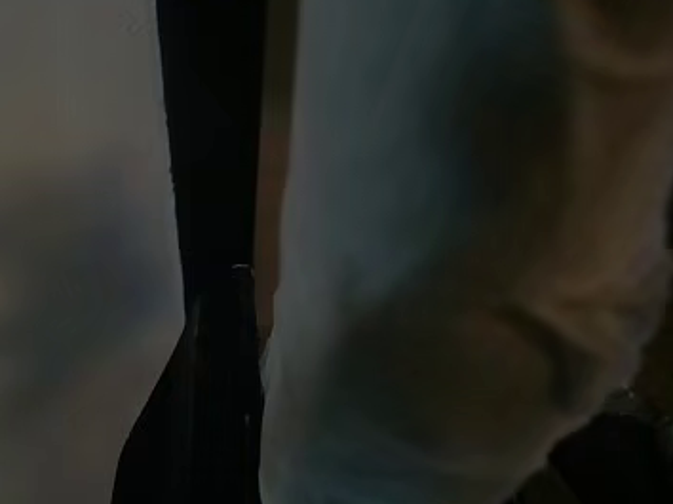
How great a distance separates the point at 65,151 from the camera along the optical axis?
29.0 centimetres

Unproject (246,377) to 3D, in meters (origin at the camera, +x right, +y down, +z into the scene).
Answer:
(-0.009, 0.013, 0.078)

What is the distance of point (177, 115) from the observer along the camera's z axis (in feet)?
0.95

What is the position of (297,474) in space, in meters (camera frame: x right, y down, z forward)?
(-0.003, 0.018, 0.062)

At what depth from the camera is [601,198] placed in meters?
0.06

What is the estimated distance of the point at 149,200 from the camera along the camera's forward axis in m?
0.33

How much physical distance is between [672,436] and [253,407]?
2.837 ft

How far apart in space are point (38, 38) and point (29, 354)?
0.19 m

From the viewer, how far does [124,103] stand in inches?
10.98

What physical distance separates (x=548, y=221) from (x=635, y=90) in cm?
1.0

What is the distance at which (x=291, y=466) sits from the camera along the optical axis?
6.3 centimetres

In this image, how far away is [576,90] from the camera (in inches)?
2.02

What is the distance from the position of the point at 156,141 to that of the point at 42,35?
67 millimetres

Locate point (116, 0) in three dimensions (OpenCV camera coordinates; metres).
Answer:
(-0.071, -0.082, 0.242)

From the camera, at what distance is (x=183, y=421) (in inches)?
2.90

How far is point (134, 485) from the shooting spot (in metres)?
0.07

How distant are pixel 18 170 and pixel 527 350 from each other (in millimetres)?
272

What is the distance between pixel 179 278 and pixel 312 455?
1.063 ft
